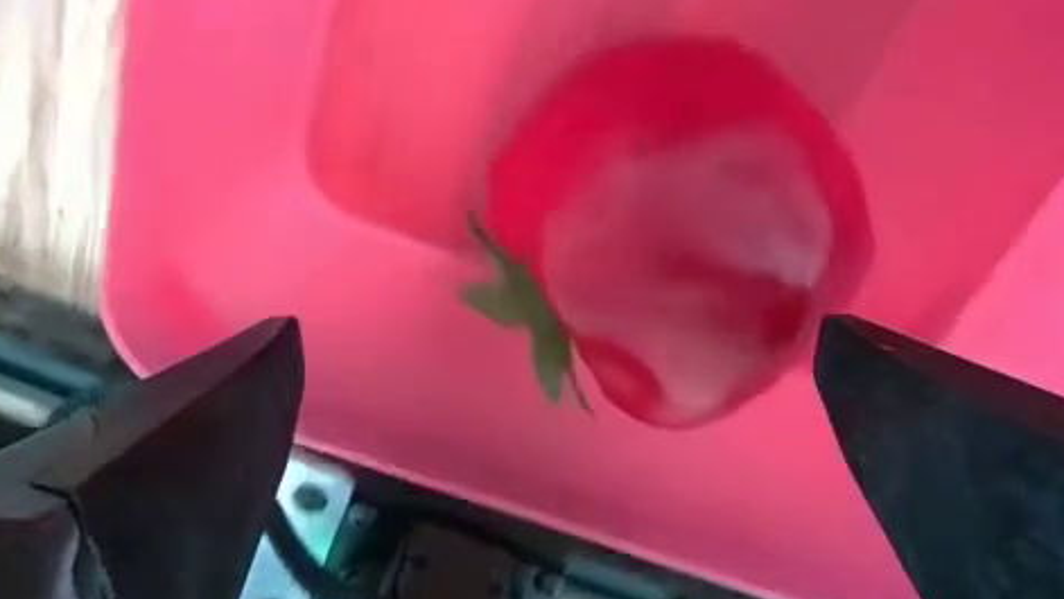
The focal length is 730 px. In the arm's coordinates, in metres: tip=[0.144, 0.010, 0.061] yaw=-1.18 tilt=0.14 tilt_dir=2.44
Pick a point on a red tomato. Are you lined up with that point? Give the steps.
Red tomato: at (678, 231)
Going straight down, the gripper lands at: (566, 277)
Offset right in the picture ≈ 0.019 m
Offset up in the picture ≈ 0.009 m
Picture right, in the arm's axes = (cos(yaw), sin(yaw)) = (cos(-1.18), sin(-1.18)) = (0.381, -0.925)
Picture up, in the arm's axes = (-sin(yaw), cos(yaw)) = (0.925, 0.381)
Move = offset right * picture right + offset up * picture up = 0.019 * (0.381, -0.925) + 0.009 * (0.925, 0.381) = (0.016, -0.014) m
Goal = tip + move = (0.144, 0.010) + (0.016, -0.014) = (0.160, -0.004) m
Length of the move = sqrt(0.016^2 + (-0.014)^2) = 0.021 m
Lined up (within 0.02 m)? 0.021 >= 0.02, so no
